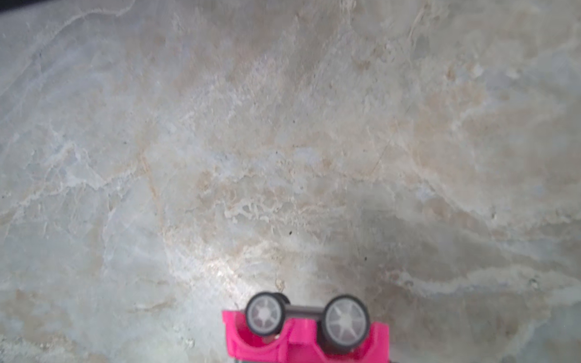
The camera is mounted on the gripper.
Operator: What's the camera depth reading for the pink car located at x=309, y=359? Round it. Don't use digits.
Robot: seven centimetres
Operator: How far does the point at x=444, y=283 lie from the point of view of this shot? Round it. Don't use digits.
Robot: thirteen centimetres
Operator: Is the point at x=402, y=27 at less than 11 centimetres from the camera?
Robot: no
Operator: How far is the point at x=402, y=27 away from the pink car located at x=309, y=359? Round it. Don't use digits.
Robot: fifteen centimetres
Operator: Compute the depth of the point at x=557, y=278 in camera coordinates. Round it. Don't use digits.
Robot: twelve centimetres
